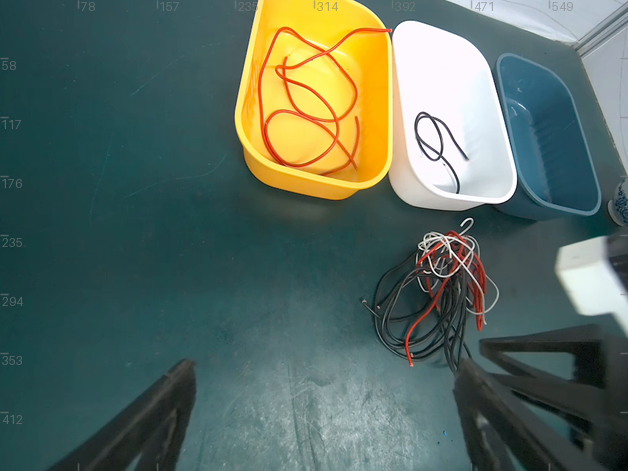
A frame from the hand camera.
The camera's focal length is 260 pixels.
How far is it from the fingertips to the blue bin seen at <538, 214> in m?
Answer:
0.422 meters
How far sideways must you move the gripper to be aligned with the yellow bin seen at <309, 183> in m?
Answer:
0.011 meters to the left
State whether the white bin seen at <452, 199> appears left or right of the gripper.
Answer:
right
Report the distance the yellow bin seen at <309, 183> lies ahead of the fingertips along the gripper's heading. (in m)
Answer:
0.194 meters
